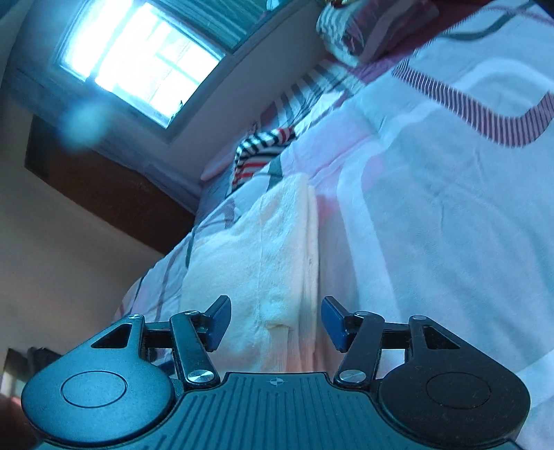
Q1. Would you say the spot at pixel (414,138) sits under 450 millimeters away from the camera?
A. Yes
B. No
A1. A.

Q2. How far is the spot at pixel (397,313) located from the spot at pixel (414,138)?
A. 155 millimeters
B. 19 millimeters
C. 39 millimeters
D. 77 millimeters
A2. A.

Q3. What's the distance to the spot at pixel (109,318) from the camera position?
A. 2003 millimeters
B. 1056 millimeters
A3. A.

